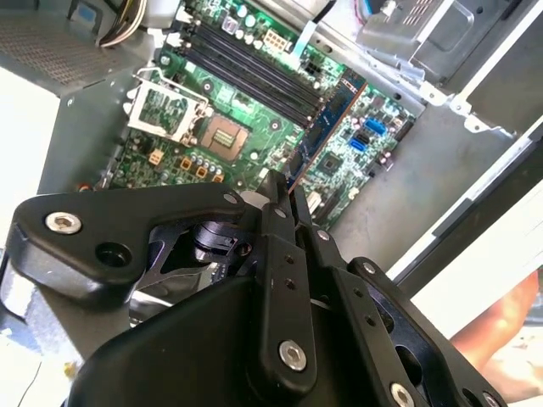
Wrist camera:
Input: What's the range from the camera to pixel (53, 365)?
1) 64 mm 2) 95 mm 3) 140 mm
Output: 1)
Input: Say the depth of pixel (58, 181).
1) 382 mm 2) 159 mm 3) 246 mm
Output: 3)
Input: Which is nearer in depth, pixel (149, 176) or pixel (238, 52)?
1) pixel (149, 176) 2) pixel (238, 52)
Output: 2)
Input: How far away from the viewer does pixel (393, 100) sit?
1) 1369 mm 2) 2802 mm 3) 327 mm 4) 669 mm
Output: 3)
